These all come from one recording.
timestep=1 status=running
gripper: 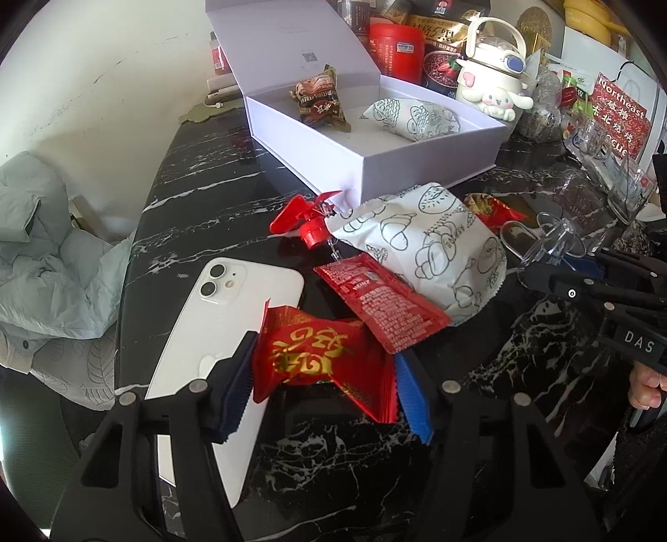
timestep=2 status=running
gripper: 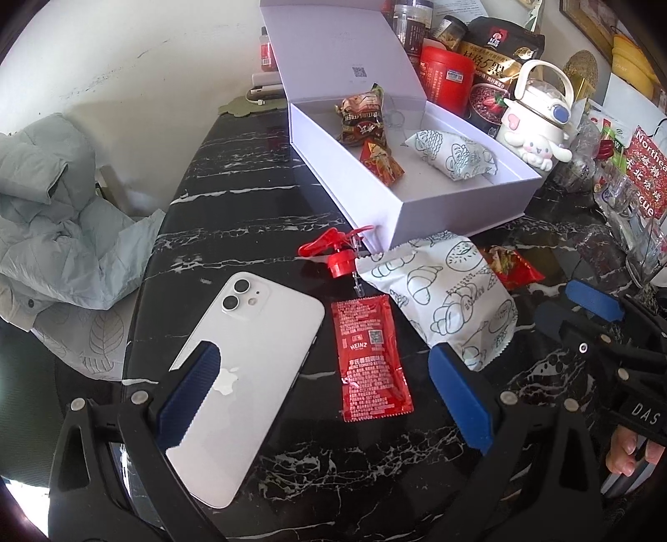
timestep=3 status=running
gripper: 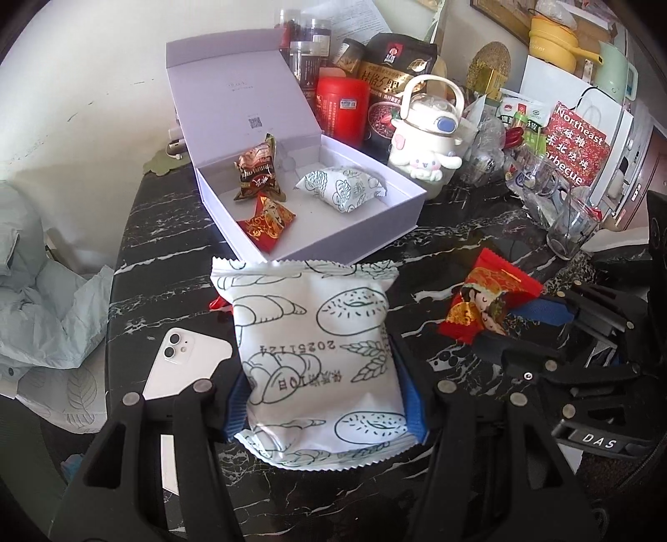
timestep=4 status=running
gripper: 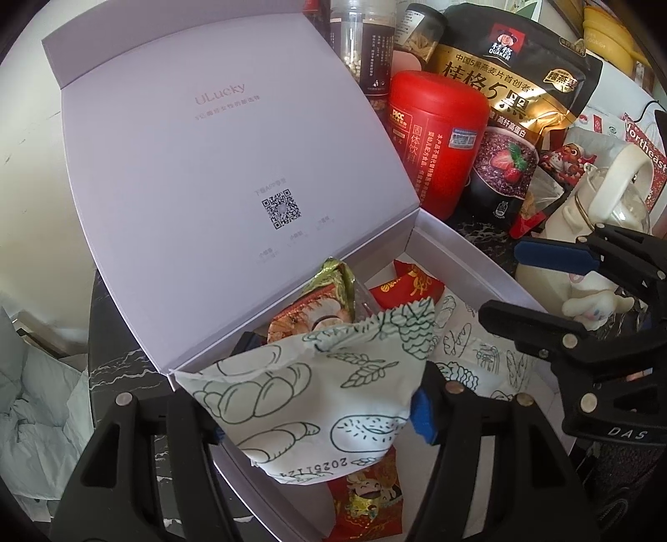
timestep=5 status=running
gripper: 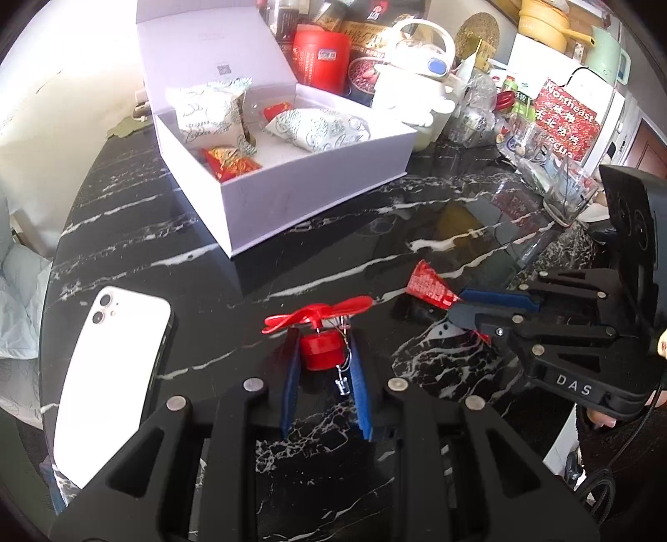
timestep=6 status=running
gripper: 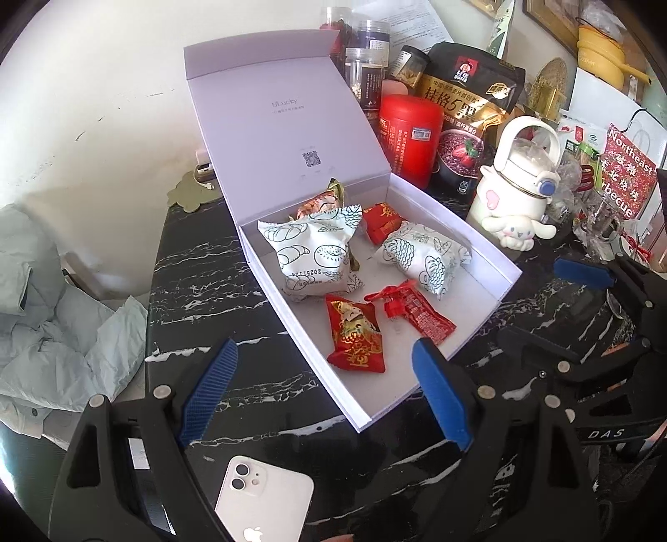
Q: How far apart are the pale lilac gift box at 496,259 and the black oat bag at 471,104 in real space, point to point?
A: 25.7 centimetres.
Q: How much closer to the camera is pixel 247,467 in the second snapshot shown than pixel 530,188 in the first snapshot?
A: 12.9 centimetres.
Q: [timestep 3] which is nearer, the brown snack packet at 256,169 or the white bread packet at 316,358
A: The white bread packet.
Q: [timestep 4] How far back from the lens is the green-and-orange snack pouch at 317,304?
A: 13.4 centimetres.
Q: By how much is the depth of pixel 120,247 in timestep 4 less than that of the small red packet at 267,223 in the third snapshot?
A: 17.2 centimetres.
